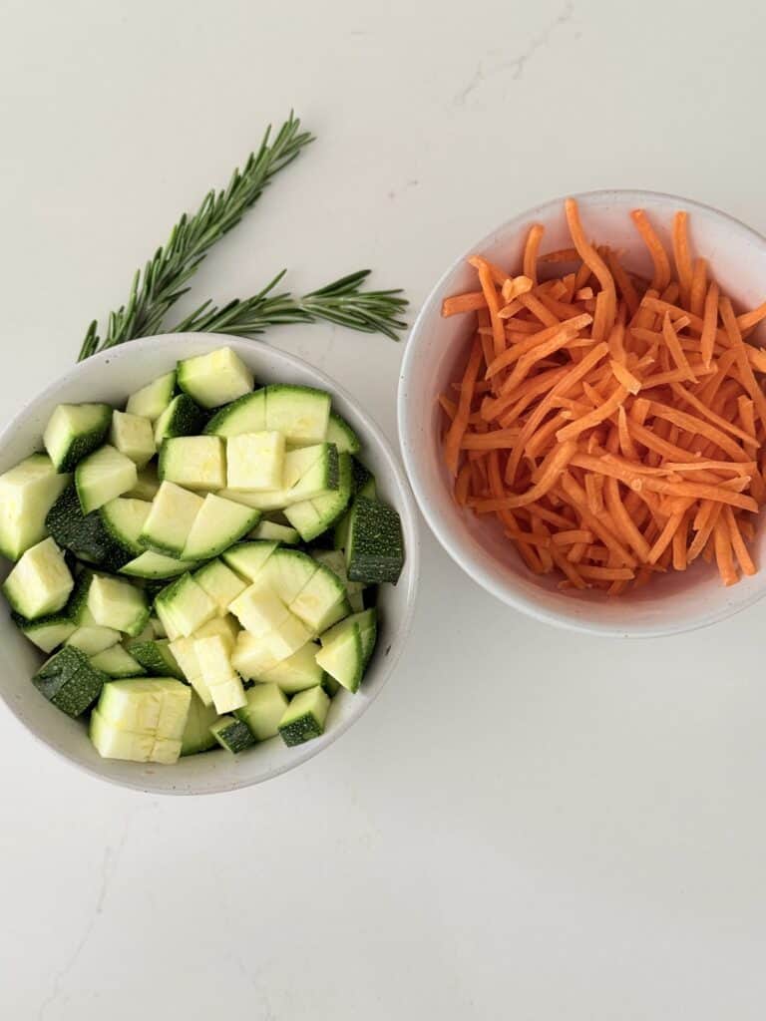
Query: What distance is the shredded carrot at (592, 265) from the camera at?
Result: Around 58.3 cm.
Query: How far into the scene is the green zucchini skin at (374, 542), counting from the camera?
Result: Around 60.3 cm.
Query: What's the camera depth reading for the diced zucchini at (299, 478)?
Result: Around 60.4 cm.
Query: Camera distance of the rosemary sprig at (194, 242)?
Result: Around 66.0 cm.
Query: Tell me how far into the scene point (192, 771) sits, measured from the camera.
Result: Around 62.2 cm.
